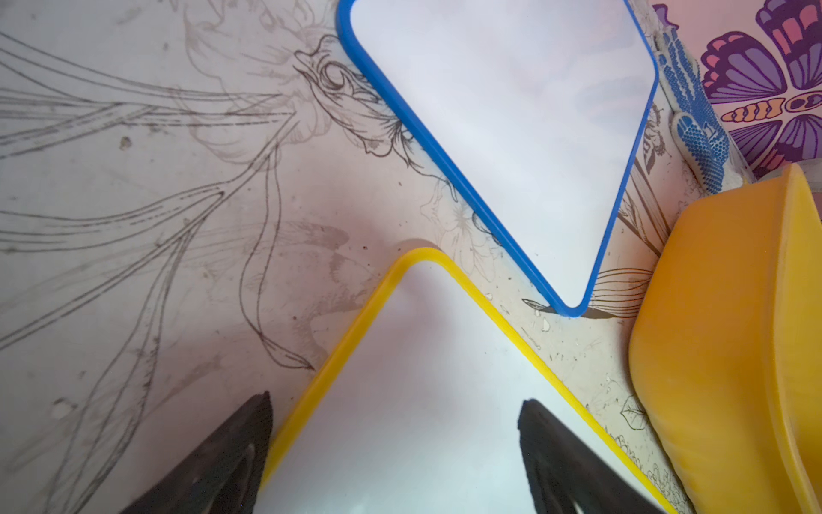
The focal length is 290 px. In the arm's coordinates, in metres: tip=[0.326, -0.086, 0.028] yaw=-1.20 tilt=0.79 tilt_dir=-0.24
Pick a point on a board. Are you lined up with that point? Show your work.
Board: at (398, 436)
Where the gripper would land if it went straight down: (371, 396)
Gap right in the image ≈ 0.012 m
Gap up in the image ≈ -0.015 m
Image right, in the arm's axes = (cos(yaw), sin(yaw)) = (cos(-1.20), sin(-1.20)) = (0.362, -0.932)
Image up, in the arm's axes = (-sin(yaw), cos(yaw)) = (0.932, 0.362)
Move = gap right × image right + gap up × image up = 0.012 × (0.362, -0.932) + (-0.015) × (0.932, 0.362) = (-0.010, -0.017) m
Target = tip + move = (0.326, -0.086) + (-0.010, -0.017) = (0.316, -0.103) m
Distance to move = √((-0.010)² + (-0.017)²) = 0.01972 m
Lined up (within 0.02 m)? 0.01972 < 0.02, so yes
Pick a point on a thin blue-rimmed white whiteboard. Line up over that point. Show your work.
Thin blue-rimmed white whiteboard: at (518, 86)
Where the gripper would land if it went straight down: (371, 396)
Gap right in the image ≈ 0.097 m
Gap up in the image ≈ 0.158 m
Image right, in the arm's axes = (cos(yaw), sin(yaw)) = (cos(-1.20), sin(-1.20)) = (0.362, -0.932)
Image up, in the arm's axes = (-sin(yaw), cos(yaw)) = (0.932, 0.362)
Move = gap right × image right + gap up × image up = 0.097 × (0.362, -0.932) + 0.158 × (0.932, 0.362) = (0.182, -0.033) m
Target = tip + move = (0.326, -0.086) + (0.182, -0.033) = (0.508, -0.119) m
Distance to move = √(0.182² + (-0.033)²) = 0.185 m
Lined up before moving (within 0.02 m)? 0.185 ≥ 0.02, so no
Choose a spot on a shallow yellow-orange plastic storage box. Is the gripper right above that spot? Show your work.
Shallow yellow-orange plastic storage box: at (726, 338)
Where the gripper would land if it went straight down: (371, 396)
Gap right in the image ≈ 0.187 m
Gap up in the image ≈ 0.015 m
Image right, in the arm's axes = (cos(yaw), sin(yaw)) = (cos(-1.20), sin(-1.20)) = (0.362, -0.932)
Image up, in the arm's axes = (-sin(yaw), cos(yaw)) = (0.932, 0.362)
Move = gap right × image right + gap up × image up = 0.187 × (0.362, -0.932) + 0.015 × (0.932, 0.362) = (0.082, -0.169) m
Target = tip + move = (0.326, -0.086) + (0.082, -0.169) = (0.408, -0.255) m
Distance to move = √(0.082² + (-0.169)²) = 0.188 m
Lined up (within 0.02 m)? 0.188 ≥ 0.02, so no
